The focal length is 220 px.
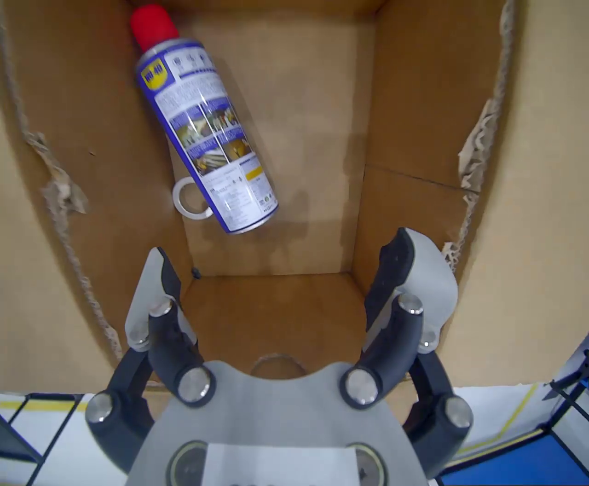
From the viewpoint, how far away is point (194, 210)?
26.2cm

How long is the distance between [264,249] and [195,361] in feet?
0.740

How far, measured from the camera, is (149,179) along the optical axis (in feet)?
0.647

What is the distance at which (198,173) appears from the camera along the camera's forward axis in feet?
0.632

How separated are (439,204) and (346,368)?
0.132 meters

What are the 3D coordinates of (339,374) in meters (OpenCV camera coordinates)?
(0.015, 0.038, 0.059)

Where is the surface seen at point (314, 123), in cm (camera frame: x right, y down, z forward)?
(3.3, -12.1, 23.3)

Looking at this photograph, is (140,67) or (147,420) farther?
(140,67)

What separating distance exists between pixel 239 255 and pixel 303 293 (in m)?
0.097

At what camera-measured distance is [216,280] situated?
298mm

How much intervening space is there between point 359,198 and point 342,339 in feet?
0.530

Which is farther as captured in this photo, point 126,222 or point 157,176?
point 157,176

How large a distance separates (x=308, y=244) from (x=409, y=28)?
9.03 inches

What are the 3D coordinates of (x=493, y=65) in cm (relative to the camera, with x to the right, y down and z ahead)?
(10.4, -8.5, 9.5)

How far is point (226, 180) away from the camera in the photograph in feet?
0.628

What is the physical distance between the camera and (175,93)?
16.3 cm

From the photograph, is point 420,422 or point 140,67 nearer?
point 420,422

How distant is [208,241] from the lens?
0.284 meters

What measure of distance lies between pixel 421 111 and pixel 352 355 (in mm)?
209

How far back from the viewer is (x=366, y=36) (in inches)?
7.98

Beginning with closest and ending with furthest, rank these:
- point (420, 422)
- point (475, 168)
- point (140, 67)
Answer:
point (420, 422) → point (475, 168) → point (140, 67)

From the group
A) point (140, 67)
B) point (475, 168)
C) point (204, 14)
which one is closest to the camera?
point (475, 168)

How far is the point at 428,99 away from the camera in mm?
148
